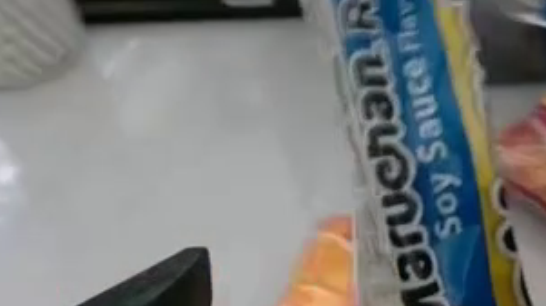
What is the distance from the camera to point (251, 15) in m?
0.648

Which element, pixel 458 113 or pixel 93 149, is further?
pixel 93 149

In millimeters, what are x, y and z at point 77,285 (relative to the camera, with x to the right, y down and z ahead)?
(-125, 86, 395)

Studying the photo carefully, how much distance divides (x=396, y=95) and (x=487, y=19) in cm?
35.6

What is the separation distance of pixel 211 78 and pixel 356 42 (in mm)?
443

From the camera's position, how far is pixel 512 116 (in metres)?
0.438

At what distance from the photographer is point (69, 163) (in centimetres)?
50.4

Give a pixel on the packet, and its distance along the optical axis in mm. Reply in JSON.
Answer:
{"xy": [423, 156], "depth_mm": 131}

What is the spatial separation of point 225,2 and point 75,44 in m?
0.163

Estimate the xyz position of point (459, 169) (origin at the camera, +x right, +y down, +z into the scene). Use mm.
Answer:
(43, 4, 130)

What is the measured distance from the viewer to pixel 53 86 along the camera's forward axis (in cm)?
61.2

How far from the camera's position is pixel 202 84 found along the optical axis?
22.23 inches

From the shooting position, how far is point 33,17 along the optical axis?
602mm

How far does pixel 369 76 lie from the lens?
13.2 centimetres

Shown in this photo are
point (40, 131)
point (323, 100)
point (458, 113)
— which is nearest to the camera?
point (458, 113)

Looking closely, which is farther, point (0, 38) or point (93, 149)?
point (0, 38)

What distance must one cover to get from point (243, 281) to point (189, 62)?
29.4 centimetres

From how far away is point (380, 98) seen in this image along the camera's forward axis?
13.2cm
